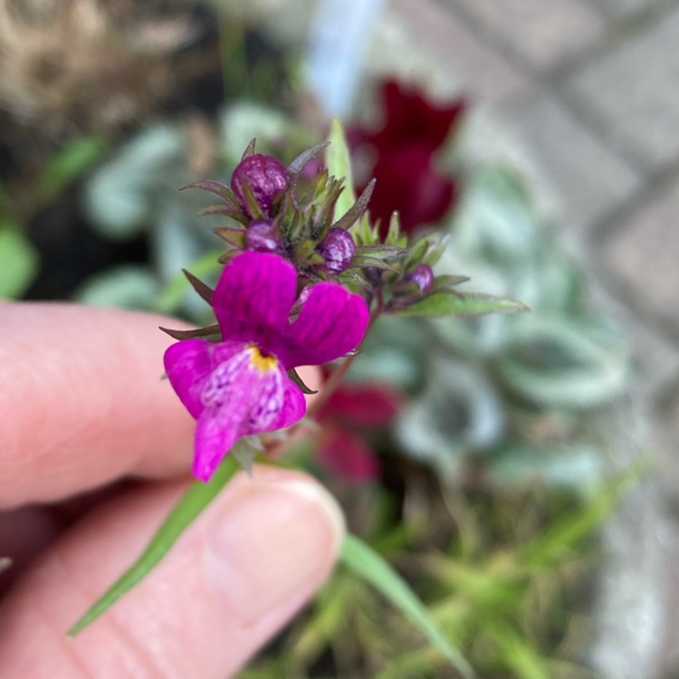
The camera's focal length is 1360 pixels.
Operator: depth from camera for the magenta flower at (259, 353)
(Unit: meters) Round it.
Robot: Somewhere near 0.11 meters.
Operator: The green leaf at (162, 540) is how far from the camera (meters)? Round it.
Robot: Roughly 0.12 meters.
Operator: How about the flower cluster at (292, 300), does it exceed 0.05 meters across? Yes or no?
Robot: No.
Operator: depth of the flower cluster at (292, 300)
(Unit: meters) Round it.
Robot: 0.11 meters or so.
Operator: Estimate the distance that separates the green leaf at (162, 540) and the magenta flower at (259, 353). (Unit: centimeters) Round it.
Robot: Roughly 2 centimeters.
